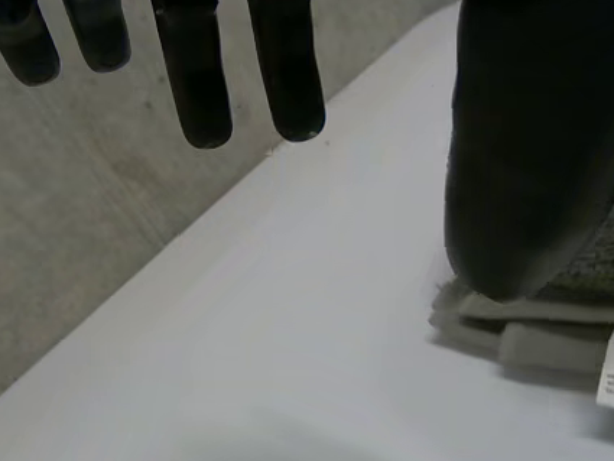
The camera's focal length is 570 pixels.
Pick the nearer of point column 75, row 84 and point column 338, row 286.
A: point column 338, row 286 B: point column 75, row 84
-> A: point column 338, row 286
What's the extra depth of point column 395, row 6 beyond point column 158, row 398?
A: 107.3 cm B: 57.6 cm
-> B: 57.6 cm
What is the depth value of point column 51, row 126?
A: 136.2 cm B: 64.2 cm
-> B: 64.2 cm
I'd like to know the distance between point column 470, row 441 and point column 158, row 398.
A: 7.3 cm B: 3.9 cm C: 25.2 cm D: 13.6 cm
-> C: 25.2 cm
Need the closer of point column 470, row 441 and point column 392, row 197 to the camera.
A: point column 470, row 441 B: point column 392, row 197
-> A: point column 470, row 441
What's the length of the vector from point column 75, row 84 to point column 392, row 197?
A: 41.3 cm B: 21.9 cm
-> A: 41.3 cm
